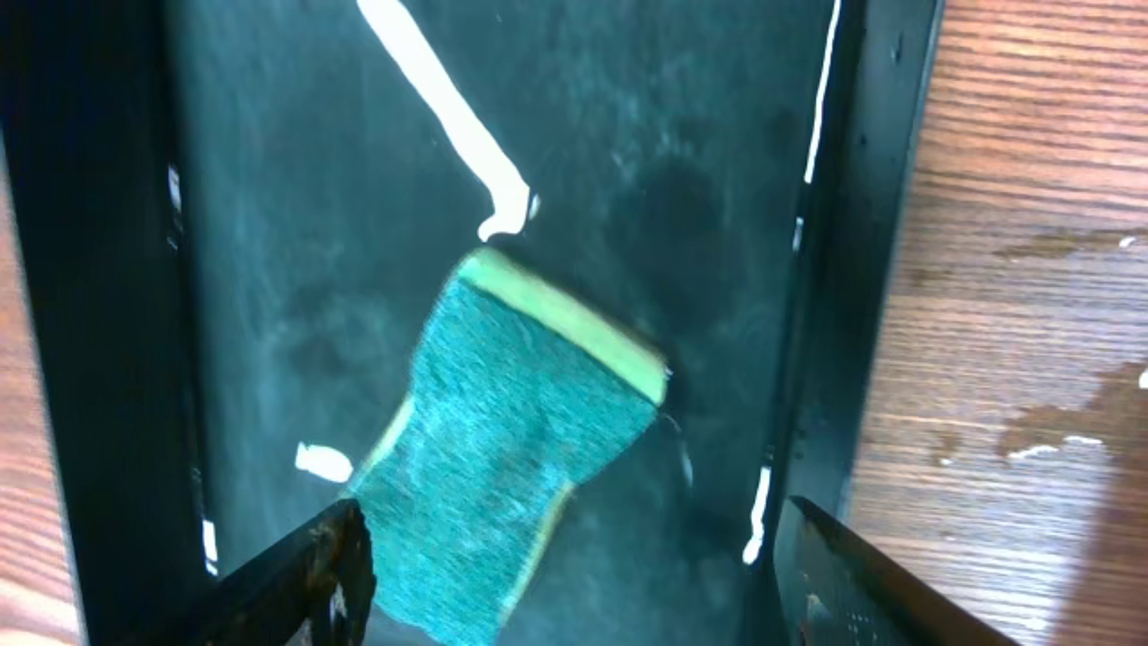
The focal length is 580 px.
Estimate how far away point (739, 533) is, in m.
0.161
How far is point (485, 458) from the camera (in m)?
0.141
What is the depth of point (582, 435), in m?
0.136
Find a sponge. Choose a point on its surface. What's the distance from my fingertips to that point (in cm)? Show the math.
Where the fingertips would meet: pixel (569, 530), depth ≈ 9.5 cm
Sponge: pixel (531, 402), depth ≈ 13.6 cm
Ahead = object depth - fingertip depth = 13.6 - 9.5 = 4.1 cm
Right of the fingertips ≈ -0.9 cm
Down from the fingertips ≈ -1.5 cm
Total distance = sqrt(ahead^2 + right^2 + down^2) = sqrt(4.1^2 + (-0.9)^2 + (-1.5)^2) = 4.5 cm
